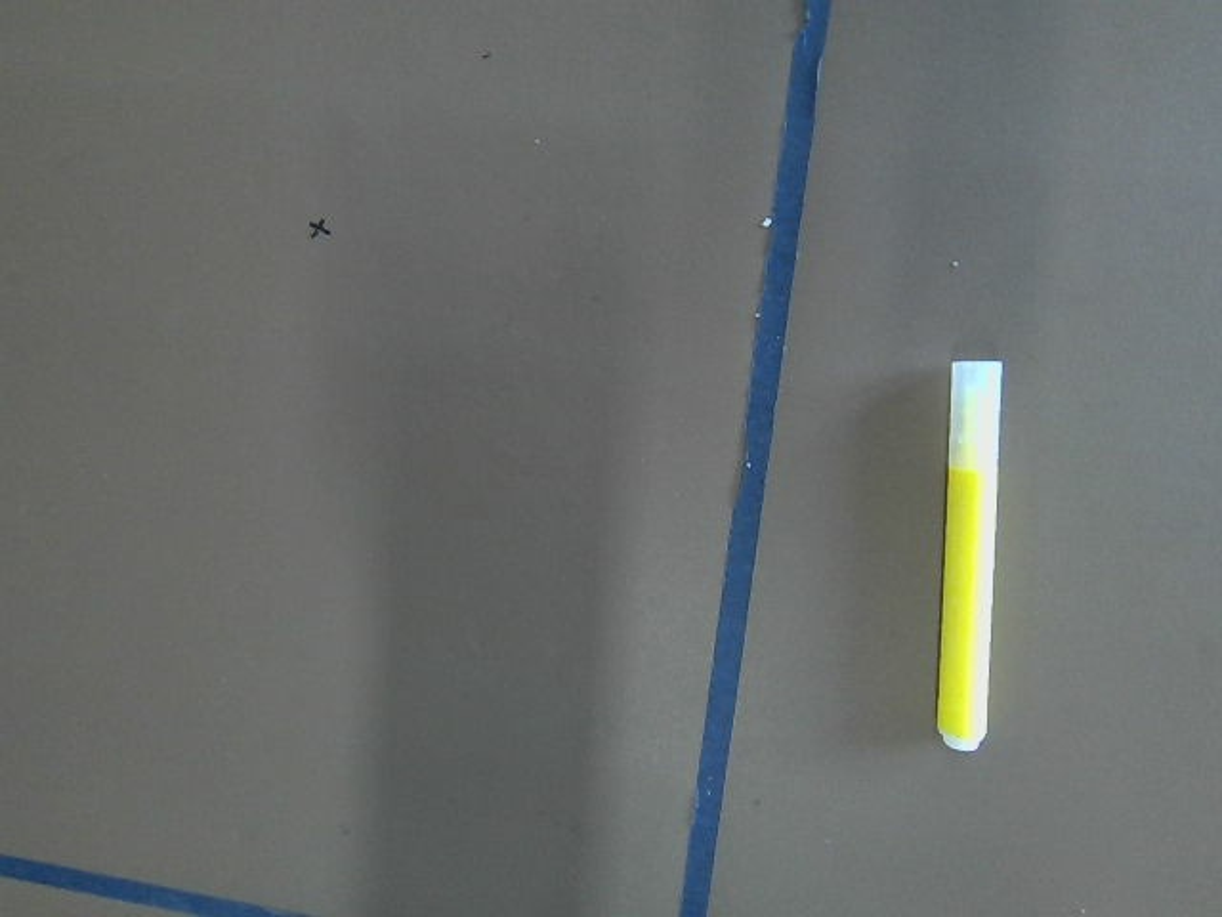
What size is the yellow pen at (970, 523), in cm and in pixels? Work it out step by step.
Real span ≈ 13.1 cm
Endpoints: (961, 750), (977, 362)
Apparent span = √((977 − 961)² + (750 − 362)²) = 388 px
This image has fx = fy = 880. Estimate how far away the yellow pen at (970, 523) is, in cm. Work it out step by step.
Depth = focal length × real span / apparent span = 880 × 13.1 / 388 = 29.7 cm
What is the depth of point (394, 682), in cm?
33.2
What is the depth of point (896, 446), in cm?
30.1
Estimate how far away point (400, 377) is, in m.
0.320
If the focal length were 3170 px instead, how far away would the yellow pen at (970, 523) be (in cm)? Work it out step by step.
Depth = focal length × real span / apparent span = 3170 × 13.1 / 388 = 107.0 cm
